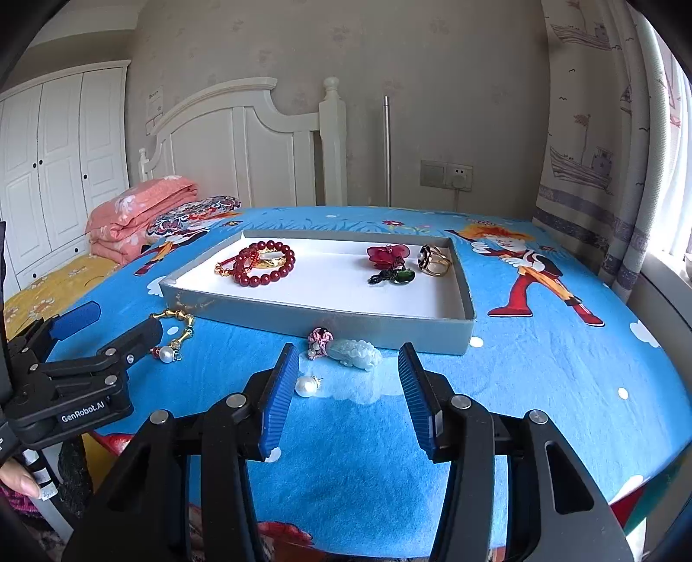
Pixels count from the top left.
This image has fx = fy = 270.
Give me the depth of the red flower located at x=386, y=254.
approx. 28.7 cm
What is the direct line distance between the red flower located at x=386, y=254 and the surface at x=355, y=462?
approx. 21.5 cm
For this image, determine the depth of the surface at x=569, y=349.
approx. 16.4 cm
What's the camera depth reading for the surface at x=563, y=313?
approx. 20.9 cm
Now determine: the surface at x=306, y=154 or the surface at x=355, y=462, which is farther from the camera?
the surface at x=306, y=154
